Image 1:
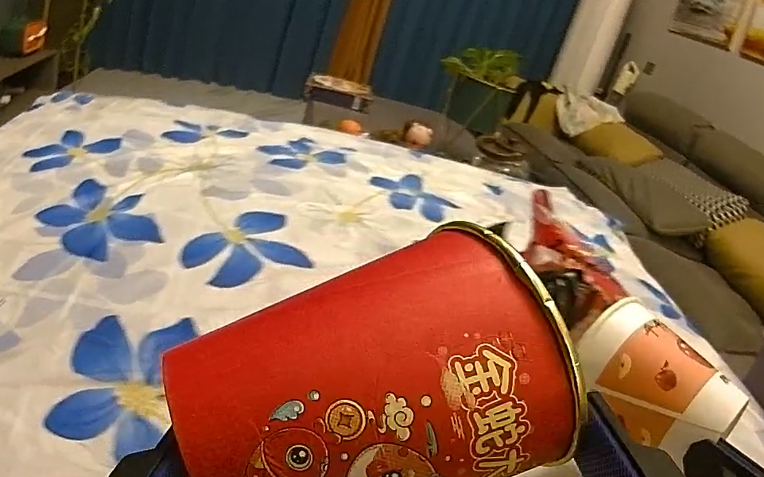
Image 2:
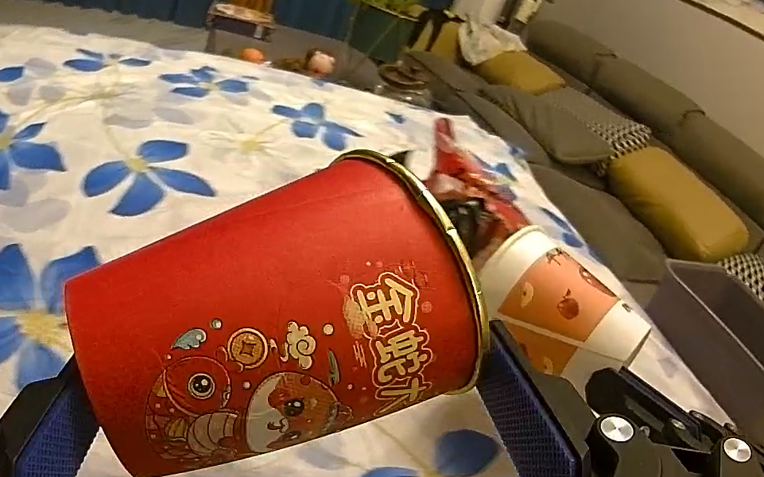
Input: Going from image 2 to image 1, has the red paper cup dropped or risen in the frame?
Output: dropped
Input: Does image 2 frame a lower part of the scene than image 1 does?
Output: yes
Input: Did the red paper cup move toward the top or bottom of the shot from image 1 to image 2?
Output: top
